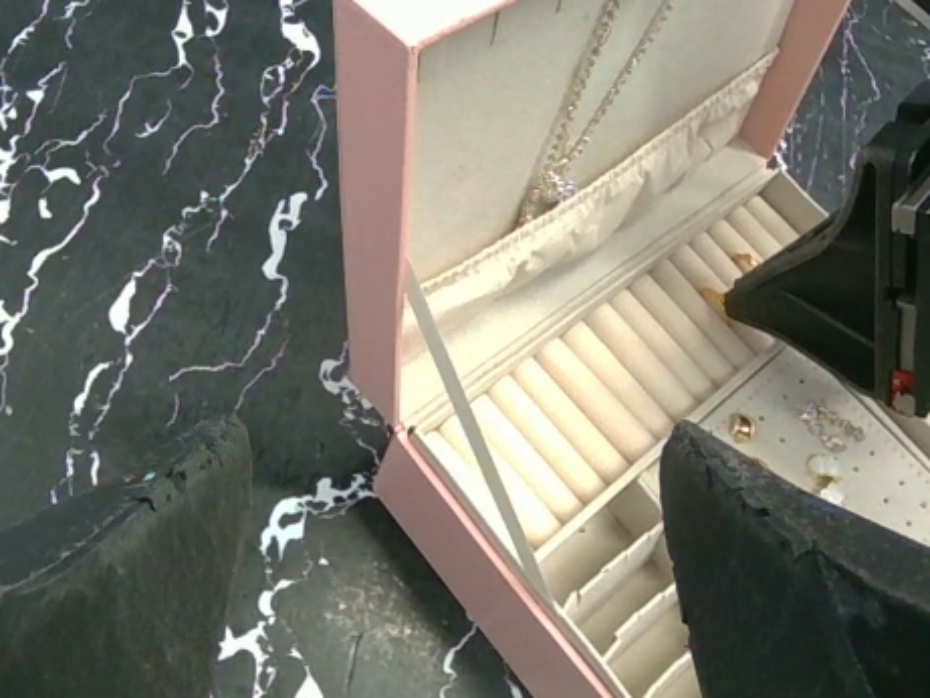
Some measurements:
Is the box lid beyond where the jaws end up after a 6 centimeters advance along their pointing direction? (yes/no)
Yes.

Is the box lid within 5 centimeters of the gripper's line of approach? (yes/no)
Yes.

